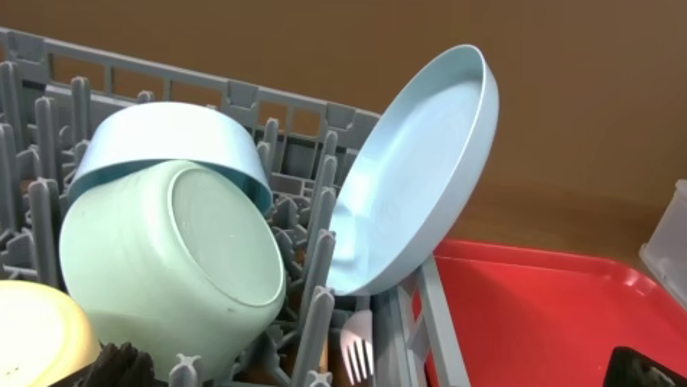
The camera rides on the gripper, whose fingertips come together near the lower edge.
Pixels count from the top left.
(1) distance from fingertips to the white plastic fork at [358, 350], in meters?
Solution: Around 0.20 m to the white plastic fork at [358, 350].
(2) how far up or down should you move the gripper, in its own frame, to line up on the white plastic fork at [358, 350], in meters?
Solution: In the end effector's frame, the vertical correction needed to align with the white plastic fork at [358, 350] is 0.14 m down.
